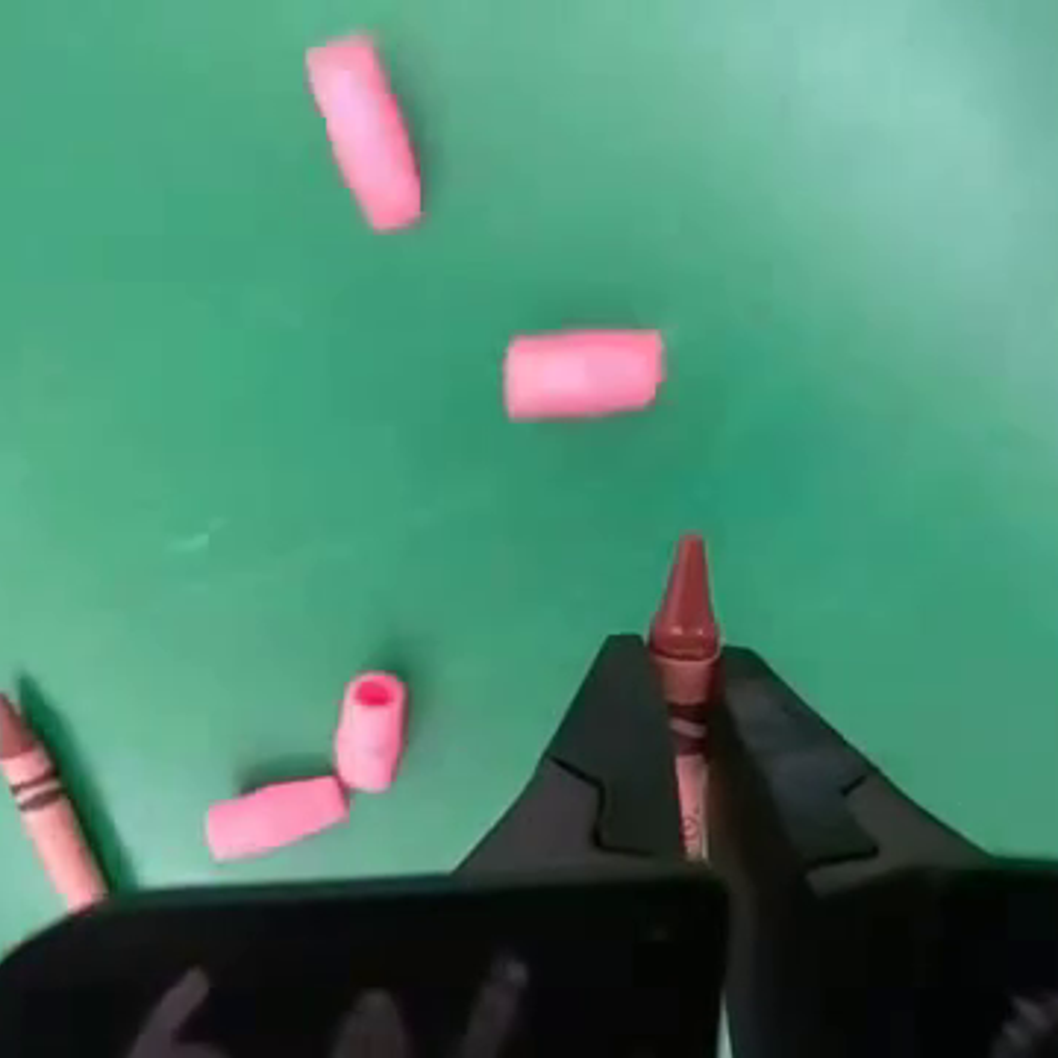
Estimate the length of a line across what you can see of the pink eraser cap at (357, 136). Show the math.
Real size ≈ 1.2 cm
Opposite edges: (333, 145), (403, 122)
Size in pixels = √((403 - 333)² + (145 - 122)²) = 74 px
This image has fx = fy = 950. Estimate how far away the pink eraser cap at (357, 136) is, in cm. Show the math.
Depth = focal length × real size / size in pixels = 950 × 1.2 / 74 = 15.4 cm
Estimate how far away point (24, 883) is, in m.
0.216
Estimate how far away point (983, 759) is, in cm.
18.2
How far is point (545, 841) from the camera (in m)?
0.063
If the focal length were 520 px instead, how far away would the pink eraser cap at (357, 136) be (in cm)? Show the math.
Depth = focal length × real size / size in pixels = 520 × 1.2 / 74 = 8.4 cm
